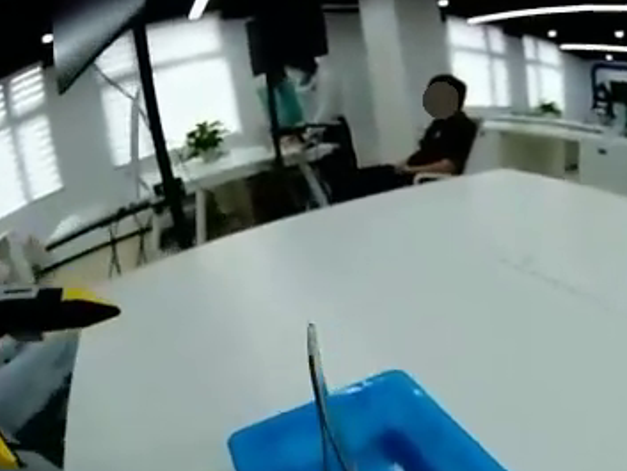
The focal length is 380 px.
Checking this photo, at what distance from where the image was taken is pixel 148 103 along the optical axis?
0.83 m

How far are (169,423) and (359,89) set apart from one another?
456.3 centimetres

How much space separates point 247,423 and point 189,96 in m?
4.05

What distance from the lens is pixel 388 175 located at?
7.197 ft

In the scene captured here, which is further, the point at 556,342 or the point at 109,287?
the point at 109,287

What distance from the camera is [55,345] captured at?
29.58 inches

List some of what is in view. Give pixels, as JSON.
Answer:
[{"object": "tweezers", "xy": [324, 413]}]

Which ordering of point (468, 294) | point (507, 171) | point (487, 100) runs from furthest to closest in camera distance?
point (487, 100) > point (507, 171) > point (468, 294)

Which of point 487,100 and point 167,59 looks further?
point 487,100

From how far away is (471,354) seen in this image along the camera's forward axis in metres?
0.31

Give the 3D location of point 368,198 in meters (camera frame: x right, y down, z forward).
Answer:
(0.130, -0.091, 0.888)

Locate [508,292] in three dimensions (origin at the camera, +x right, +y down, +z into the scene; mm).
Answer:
(230, 61, 395)

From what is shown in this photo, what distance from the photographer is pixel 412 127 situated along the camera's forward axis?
150.55 inches

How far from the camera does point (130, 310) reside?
51.0 centimetres

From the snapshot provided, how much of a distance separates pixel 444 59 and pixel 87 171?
13.391 ft

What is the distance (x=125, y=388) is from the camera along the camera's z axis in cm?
33.3

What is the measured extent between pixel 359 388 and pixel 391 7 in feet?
13.85

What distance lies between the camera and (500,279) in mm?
425
